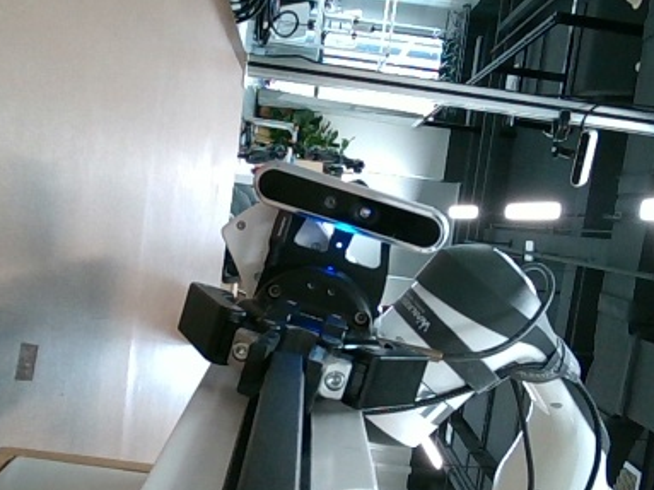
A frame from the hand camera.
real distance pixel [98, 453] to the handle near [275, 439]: 50.4 cm
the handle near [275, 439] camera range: 16.7 cm
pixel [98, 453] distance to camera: 60.5 cm
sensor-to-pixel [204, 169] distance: 107.1 cm
